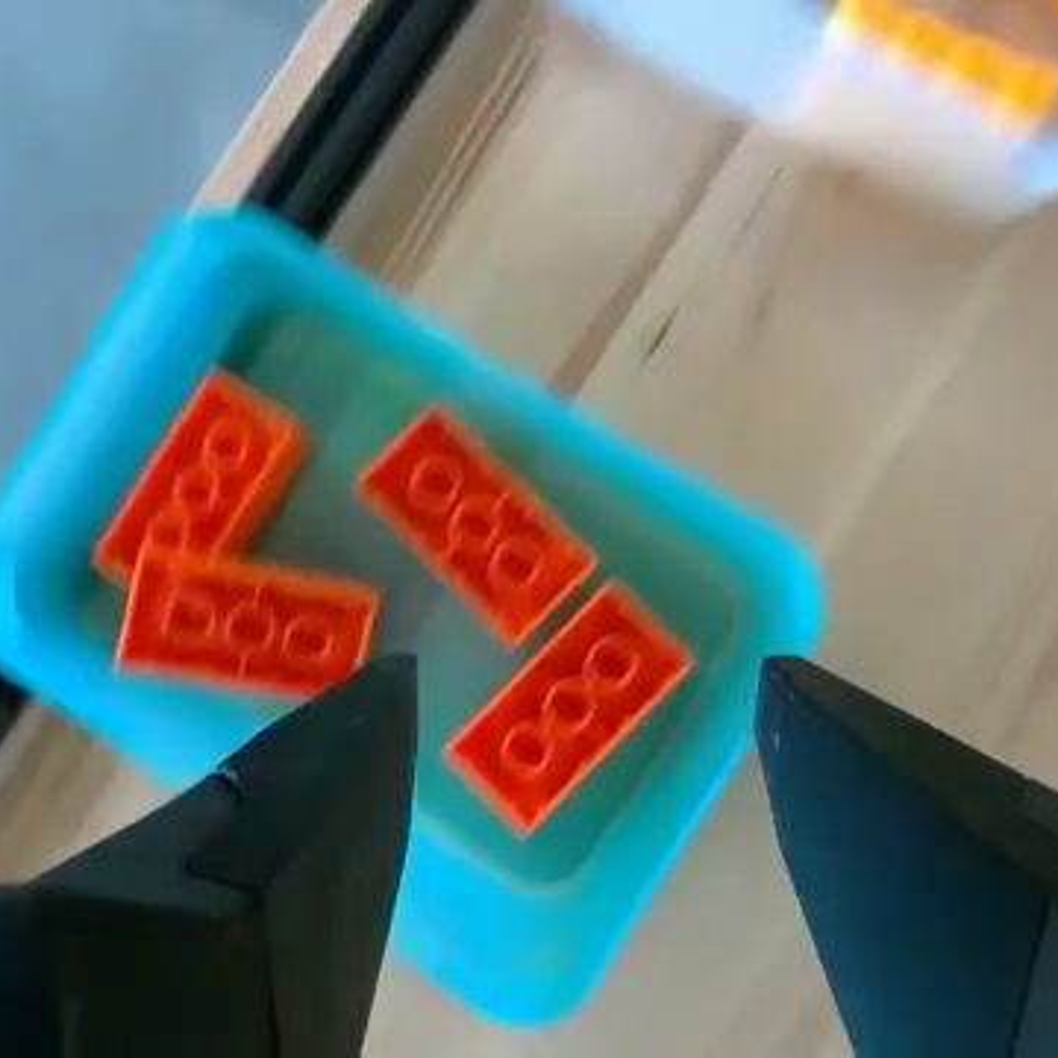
[request] From the viewpoint of someone facing the lens, which side is the red-orange block at (606, 671) on when compared to the orange block at (227, 459), left or right?
[reply] left
[request] In a horizontally mirrored copy of this shot, the red-orange block at (606, 671) sits on which side of the orange block at (227, 459), right or left?
[reply] left
[request] Reading the image from its top edge downward, does the orange block at (227, 459) come after the red-orange block at (606, 671)?
[reply] no
